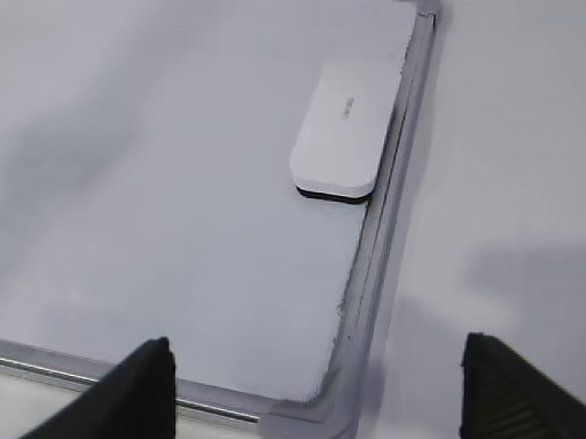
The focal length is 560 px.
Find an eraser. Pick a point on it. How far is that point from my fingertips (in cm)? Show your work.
Where the fingertips would meet: pixel (315, 371), depth ≈ 12.1 cm
Eraser: pixel (344, 127), depth ≈ 40.1 cm
Ahead = object depth - fingertip depth = 40.1 - 12.1 = 28.0 cm
Right of the fingertips ≈ 1.8 cm
Down from the fingertips ≈ -11.5 cm
Distance = sqrt(ahead^2 + right^2 + down^2) = sqrt(28.0^2 + 1.8^2 + (-11.5)^2) = 30.3 cm
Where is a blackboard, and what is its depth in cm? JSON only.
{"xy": [182, 276], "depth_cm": 36.9}
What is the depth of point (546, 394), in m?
0.09
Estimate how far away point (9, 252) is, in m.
0.39
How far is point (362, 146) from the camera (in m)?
0.39
